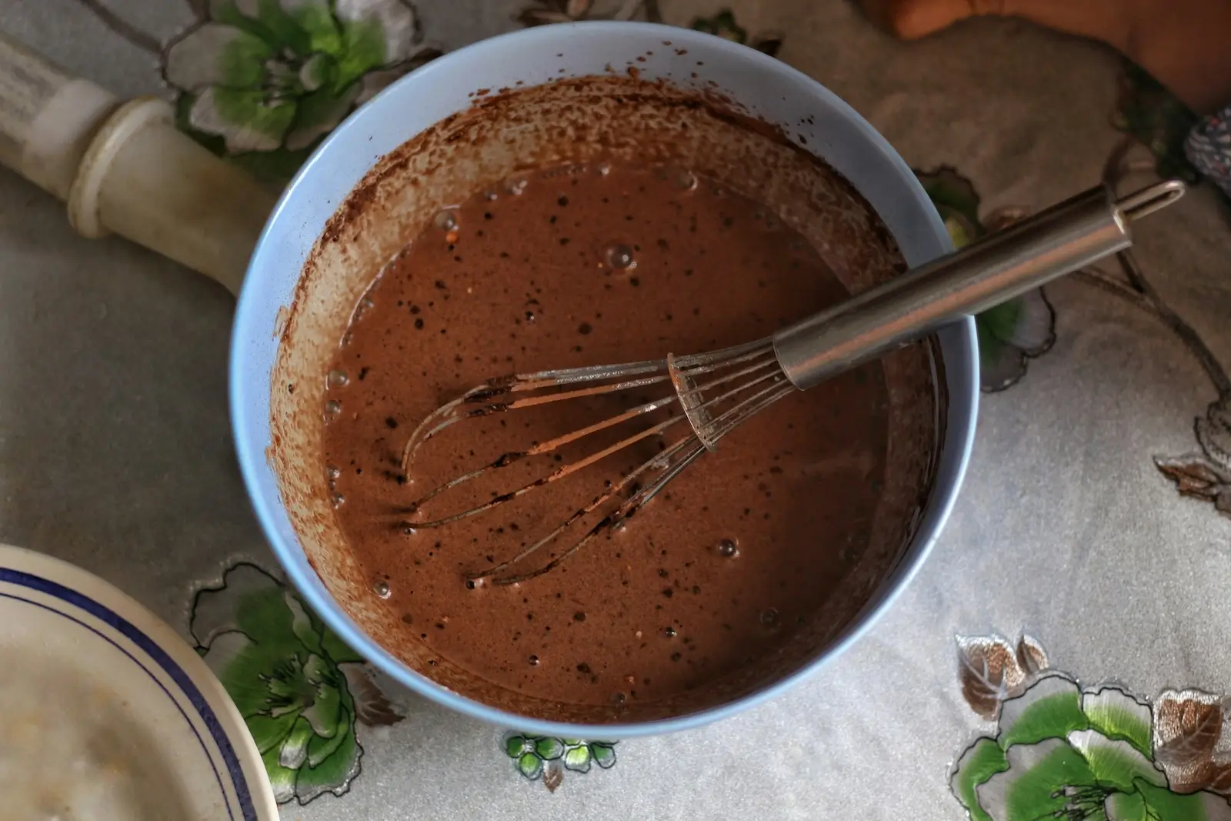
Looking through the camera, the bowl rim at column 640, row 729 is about 36.3 cm away.
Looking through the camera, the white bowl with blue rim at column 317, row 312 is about 41.3 cm away.
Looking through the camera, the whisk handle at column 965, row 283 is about 34.2 cm away.
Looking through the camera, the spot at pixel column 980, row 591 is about 44.1 cm away.
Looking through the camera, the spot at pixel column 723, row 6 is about 47.2 cm away.
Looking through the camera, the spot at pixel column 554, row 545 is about 41.2 cm away.
